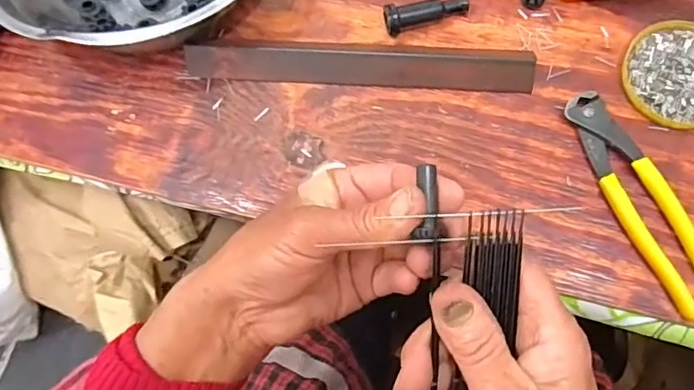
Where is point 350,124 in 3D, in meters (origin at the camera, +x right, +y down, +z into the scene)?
(0.004, -0.054, 0.423)

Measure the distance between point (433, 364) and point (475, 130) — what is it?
0.197 metres

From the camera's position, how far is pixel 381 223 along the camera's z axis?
0.265 meters

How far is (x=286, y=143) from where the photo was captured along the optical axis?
42.8cm

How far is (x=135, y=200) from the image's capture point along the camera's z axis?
2.404 feet

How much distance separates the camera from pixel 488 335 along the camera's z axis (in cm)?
24.7

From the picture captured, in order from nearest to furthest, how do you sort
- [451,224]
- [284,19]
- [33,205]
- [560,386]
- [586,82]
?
[560,386]
[451,224]
[586,82]
[284,19]
[33,205]

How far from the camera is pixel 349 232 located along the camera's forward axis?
26.7cm

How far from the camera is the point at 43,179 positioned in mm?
868

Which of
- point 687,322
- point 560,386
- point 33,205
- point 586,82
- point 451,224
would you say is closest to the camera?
point 560,386

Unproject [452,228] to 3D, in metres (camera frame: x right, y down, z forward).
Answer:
(0.052, 0.016, 0.266)

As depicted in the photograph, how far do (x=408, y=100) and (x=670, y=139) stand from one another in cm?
19.6

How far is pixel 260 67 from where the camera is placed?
1.460ft

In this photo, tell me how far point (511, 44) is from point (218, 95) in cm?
23.3

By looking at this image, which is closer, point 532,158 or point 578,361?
point 578,361

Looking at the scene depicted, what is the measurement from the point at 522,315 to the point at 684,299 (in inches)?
6.56

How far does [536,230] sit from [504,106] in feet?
0.315

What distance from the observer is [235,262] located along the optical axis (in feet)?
0.930

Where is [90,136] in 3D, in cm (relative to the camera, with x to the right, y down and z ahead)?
(-19.5, -4.8, 46.0)

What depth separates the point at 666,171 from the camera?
377 mm

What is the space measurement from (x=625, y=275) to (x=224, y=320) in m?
0.260

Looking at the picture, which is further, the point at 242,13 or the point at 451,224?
the point at 242,13
